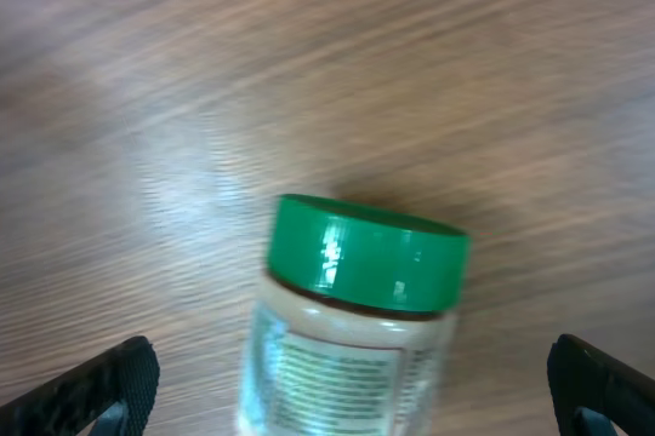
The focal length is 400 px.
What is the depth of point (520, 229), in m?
0.165
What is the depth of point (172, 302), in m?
0.187
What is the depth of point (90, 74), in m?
0.182
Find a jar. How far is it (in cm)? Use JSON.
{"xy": [358, 292], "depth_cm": 11.6}
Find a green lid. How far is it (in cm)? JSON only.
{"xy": [376, 258], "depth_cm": 11.6}
